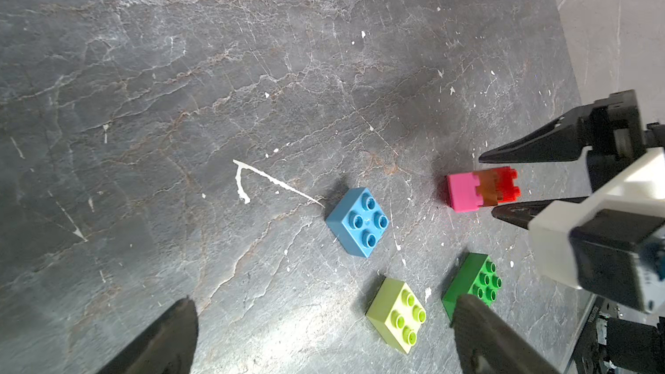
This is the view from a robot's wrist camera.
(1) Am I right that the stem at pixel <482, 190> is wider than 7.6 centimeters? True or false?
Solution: False
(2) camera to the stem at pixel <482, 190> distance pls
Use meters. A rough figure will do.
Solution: 0.27
